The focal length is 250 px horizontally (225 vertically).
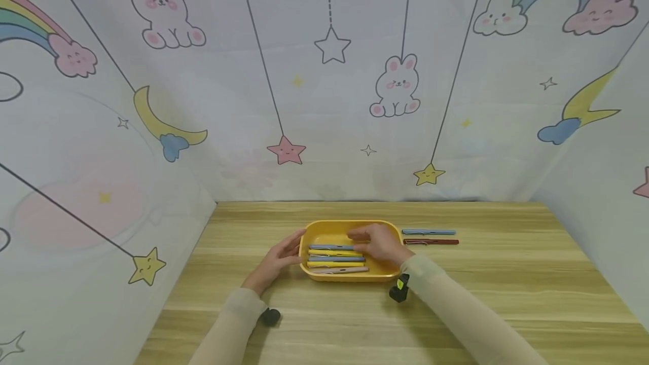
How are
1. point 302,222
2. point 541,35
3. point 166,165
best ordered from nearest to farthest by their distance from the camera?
point 541,35, point 166,165, point 302,222

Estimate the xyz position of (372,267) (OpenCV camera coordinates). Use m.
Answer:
(0.104, 0.226, 0.593)

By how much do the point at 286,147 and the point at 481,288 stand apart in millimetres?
585

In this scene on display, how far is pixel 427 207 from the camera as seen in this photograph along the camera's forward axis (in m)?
0.751

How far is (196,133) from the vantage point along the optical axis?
2.069 ft

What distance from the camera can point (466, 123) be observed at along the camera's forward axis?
0.597 metres

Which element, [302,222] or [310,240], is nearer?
[310,240]

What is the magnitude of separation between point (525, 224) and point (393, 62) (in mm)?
602

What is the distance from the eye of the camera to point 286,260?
0.542 metres

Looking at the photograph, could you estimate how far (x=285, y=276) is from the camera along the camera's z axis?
608 millimetres

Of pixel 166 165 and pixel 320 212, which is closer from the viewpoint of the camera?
pixel 166 165

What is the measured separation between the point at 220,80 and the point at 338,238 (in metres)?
0.497

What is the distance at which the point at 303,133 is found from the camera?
0.628 m

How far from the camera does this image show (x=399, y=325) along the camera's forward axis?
1.665 feet

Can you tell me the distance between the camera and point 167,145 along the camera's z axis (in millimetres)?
605

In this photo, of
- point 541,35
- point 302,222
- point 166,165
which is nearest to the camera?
point 541,35

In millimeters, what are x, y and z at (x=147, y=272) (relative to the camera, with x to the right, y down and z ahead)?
(-384, 211, 524)

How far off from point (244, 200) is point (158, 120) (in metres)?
0.336

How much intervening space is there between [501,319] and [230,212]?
2.302 feet

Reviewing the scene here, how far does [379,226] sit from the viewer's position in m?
0.566

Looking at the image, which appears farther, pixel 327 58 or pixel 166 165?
pixel 166 165

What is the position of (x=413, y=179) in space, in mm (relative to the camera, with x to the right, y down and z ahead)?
(248, -9, 723)

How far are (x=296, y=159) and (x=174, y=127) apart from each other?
31.4 cm
